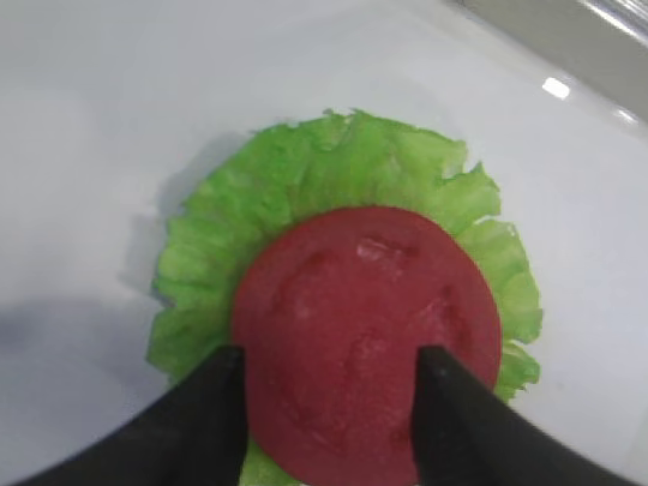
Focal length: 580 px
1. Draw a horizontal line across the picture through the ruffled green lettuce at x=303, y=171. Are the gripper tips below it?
yes
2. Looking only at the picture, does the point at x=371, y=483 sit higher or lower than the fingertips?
lower
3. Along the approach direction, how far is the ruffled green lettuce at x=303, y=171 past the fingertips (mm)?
65 millimeters
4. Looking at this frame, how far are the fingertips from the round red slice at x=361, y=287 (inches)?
1.5 inches
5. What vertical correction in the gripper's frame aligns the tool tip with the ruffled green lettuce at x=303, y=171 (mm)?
32 millimeters up
